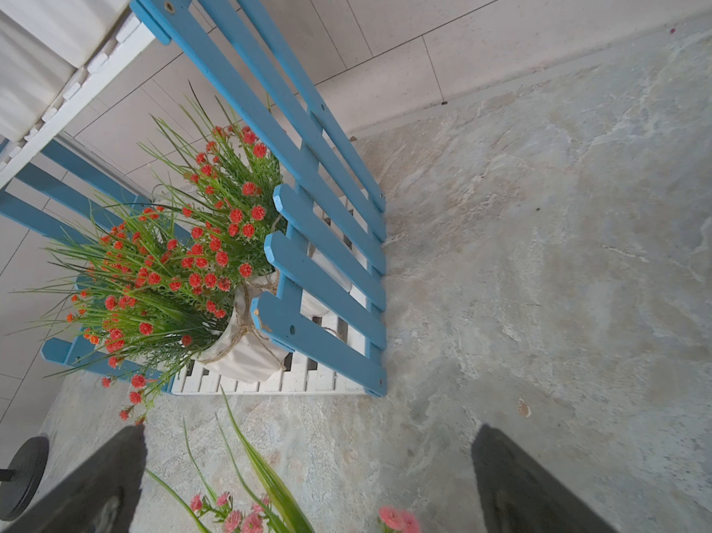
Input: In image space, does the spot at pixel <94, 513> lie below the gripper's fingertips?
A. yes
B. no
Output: A.
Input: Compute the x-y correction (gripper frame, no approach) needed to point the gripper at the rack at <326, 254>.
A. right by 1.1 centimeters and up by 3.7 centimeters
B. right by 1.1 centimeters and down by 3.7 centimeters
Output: B.
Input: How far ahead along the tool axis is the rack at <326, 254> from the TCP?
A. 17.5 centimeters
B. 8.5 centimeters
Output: A.
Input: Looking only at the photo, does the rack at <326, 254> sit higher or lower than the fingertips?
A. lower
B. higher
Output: B.
